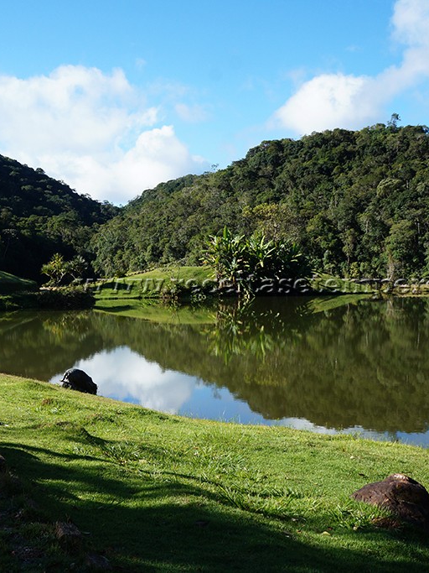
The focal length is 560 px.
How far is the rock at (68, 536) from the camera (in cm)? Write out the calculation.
Opposite edges: (67, 522), (68, 550)
Real size ≈ 23.1 cm
Size in pixels = √((68 − 67)² + (550 − 522)²) = 28 px
Depth = focal length × real size ÷ size in pixels = 560 × 23.1 ÷ 28 = 462.0 cm
